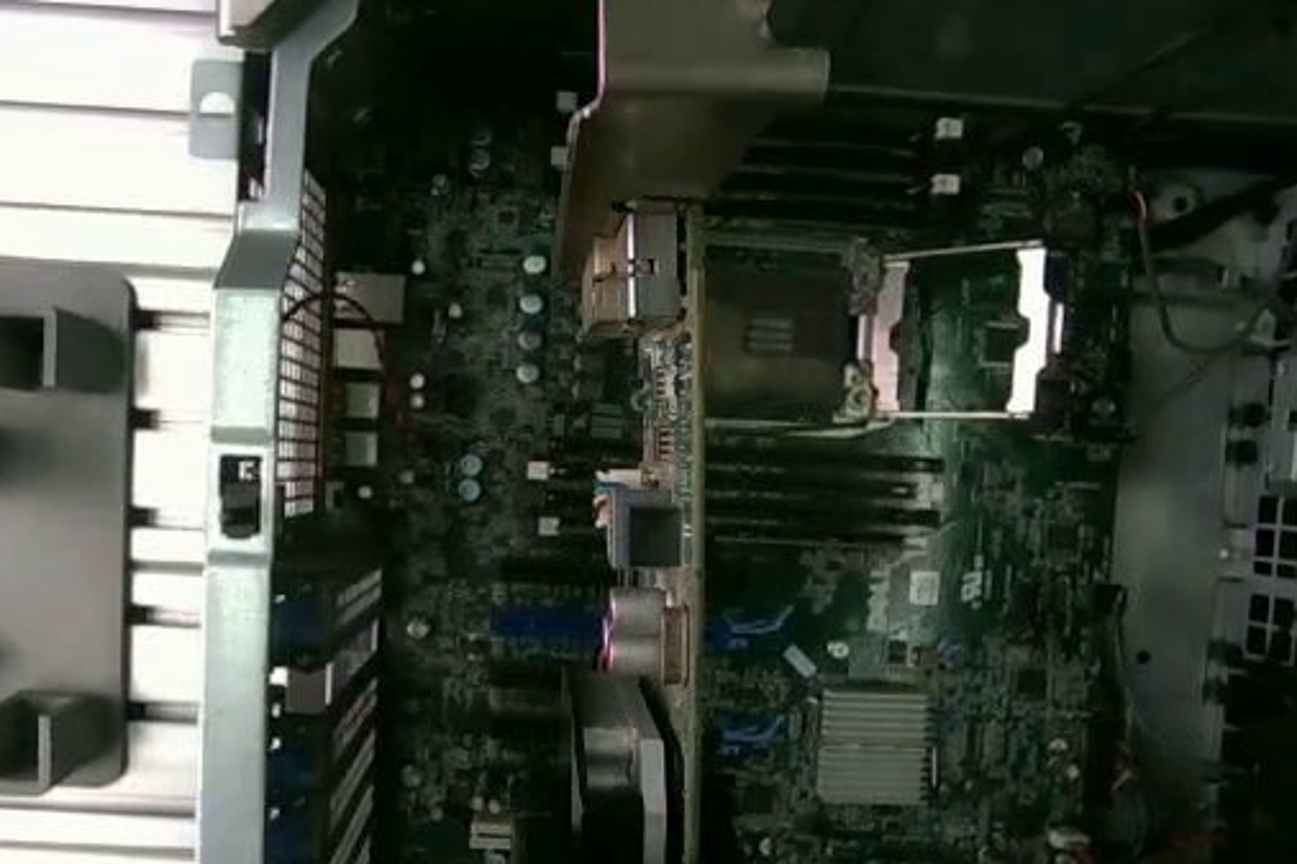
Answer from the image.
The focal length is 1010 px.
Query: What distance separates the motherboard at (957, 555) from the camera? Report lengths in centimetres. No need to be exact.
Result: 40
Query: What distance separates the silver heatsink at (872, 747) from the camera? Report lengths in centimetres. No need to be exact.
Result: 39
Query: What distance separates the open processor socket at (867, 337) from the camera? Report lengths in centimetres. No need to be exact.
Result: 38
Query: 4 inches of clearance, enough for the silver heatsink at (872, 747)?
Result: Yes
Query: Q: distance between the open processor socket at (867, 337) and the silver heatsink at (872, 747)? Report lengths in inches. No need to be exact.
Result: 6
